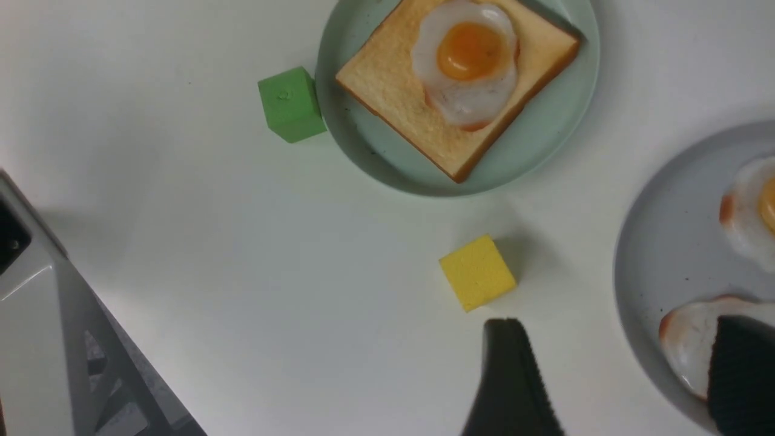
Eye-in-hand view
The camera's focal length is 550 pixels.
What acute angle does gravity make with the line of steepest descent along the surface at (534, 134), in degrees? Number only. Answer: 84
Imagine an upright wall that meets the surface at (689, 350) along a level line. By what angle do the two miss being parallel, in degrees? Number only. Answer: 81
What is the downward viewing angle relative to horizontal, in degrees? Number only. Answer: 72
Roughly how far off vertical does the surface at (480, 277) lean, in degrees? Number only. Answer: 89
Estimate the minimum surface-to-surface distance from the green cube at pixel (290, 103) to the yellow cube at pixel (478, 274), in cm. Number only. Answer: 13.0
